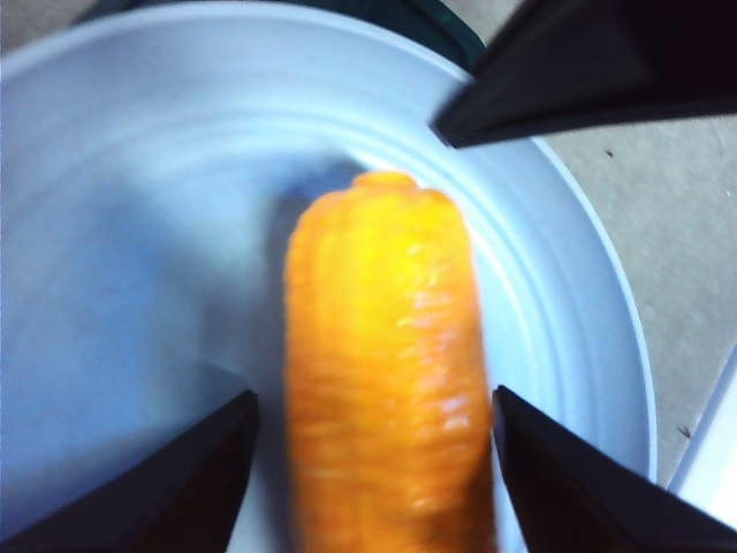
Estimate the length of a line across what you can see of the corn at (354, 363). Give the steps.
Actual size: about 4.3 cm
Endpoints: (284, 366), (483, 360)
Size in the image = sqrt((483 - 284)^2 + (366 - 360)^2) = 199 px
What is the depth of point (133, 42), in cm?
11.3
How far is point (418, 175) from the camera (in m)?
0.157
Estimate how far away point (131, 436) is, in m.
0.121
